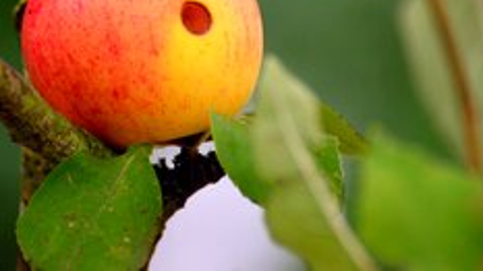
What is the distance between the camera and the apple at <144, 40>? (in centimetres) Reply in plain English.
Relative to the camera, the apple at <144, 40> sits at a depth of 65.9 centimetres.

What is the distance between the camera and the spot at pixel <73, 58>? (in centimetres) Reply in plain English.
Relative to the camera, the spot at pixel <73, 58> sits at a depth of 66.2 centimetres.

What is the distance between the camera and the spot at pixel <212, 67>? (in centimetres) Reply in plain English.
Relative to the camera, the spot at pixel <212, 67> sits at a depth of 66.5 centimetres.

